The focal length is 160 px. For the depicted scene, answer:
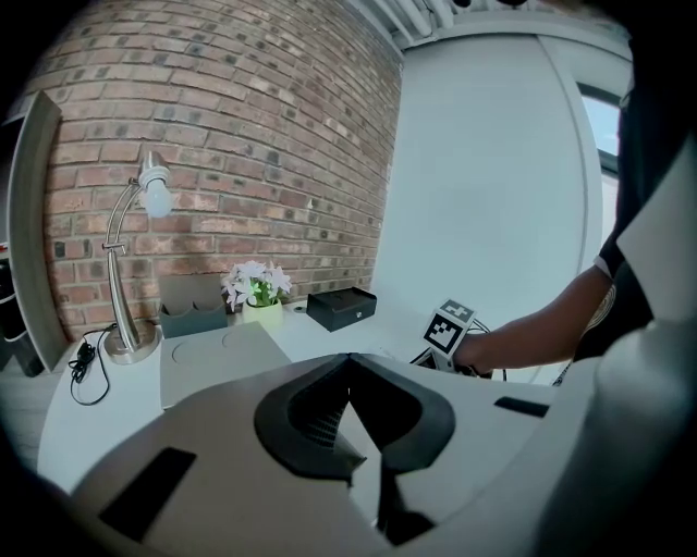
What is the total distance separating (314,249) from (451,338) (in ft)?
1.887

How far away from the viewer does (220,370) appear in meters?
0.226

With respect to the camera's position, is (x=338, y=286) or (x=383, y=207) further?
(x=383, y=207)

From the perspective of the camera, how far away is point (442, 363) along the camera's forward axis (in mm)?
239

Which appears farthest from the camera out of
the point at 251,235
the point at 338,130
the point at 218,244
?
the point at 338,130

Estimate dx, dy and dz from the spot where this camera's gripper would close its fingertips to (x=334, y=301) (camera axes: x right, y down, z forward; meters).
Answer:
(-0.046, 0.038, 0.459)

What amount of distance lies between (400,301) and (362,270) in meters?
0.299

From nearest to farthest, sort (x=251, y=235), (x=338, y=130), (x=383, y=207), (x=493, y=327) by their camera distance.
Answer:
(x=251, y=235)
(x=338, y=130)
(x=493, y=327)
(x=383, y=207)

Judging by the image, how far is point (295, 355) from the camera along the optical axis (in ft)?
1.244

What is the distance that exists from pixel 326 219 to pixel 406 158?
67.7cm

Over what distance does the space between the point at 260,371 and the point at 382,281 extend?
0.873 metres

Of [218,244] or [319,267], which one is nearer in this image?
[218,244]

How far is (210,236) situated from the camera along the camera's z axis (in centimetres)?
38.5

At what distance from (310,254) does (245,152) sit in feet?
1.411

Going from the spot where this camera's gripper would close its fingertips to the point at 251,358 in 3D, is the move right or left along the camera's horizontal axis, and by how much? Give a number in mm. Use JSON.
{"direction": "left", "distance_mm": 194}

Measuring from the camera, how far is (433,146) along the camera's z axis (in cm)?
72.5

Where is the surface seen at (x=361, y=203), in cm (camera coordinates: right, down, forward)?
(7.8, -36.8, 79.8)

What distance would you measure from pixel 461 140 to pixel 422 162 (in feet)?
0.839

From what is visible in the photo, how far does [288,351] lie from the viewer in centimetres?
38.3

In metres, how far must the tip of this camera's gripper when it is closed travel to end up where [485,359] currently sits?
0.253

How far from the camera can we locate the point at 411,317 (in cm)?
72.6

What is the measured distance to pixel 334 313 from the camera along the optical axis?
1.614 ft

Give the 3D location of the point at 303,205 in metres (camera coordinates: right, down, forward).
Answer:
(-0.158, -0.265, 0.575)

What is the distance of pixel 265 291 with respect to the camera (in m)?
0.398

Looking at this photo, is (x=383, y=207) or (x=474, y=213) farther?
(x=383, y=207)

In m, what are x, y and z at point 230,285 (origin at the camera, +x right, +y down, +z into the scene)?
(-0.314, 0.027, 0.394)

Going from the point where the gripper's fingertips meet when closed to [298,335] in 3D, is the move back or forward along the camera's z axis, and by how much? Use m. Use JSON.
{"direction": "forward", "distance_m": 0.350}
